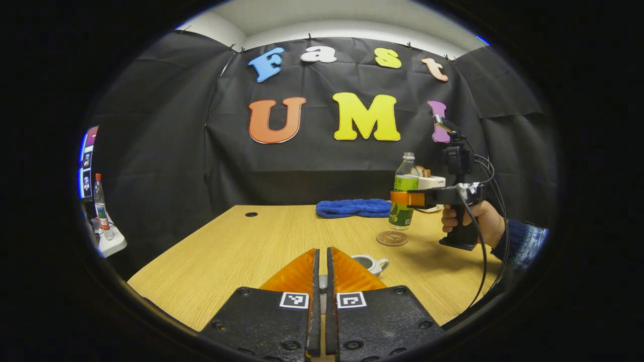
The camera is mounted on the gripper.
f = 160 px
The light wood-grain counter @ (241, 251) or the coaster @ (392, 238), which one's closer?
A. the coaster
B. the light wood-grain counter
B.
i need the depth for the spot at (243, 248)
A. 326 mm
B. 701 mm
A.
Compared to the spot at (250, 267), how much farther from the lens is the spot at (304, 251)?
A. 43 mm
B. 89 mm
B.
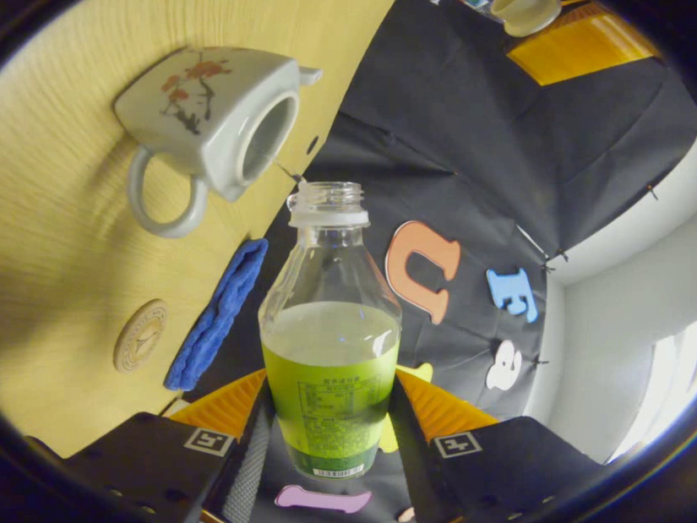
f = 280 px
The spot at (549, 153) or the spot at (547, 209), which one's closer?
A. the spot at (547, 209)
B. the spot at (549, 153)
B.
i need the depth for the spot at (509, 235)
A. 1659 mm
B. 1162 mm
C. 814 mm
B.
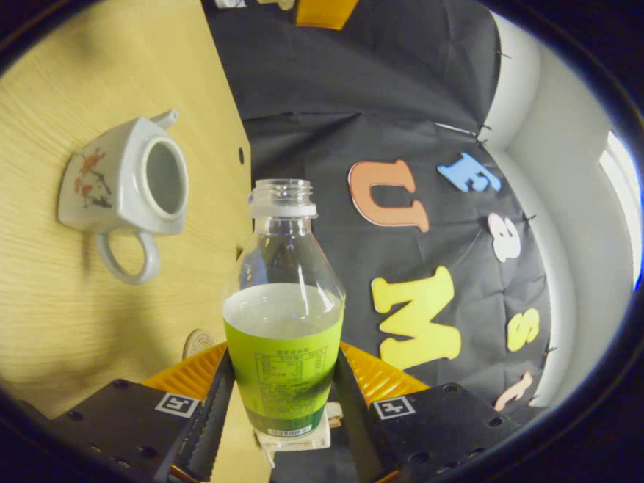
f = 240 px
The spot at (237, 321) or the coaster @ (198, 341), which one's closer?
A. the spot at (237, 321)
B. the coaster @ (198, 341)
A.
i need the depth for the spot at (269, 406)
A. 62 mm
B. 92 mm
B.
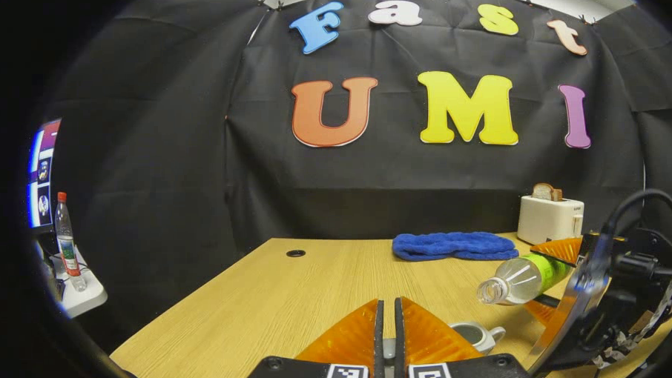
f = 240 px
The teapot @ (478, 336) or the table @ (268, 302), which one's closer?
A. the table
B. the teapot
B.
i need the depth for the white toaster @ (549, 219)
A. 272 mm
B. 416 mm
B.
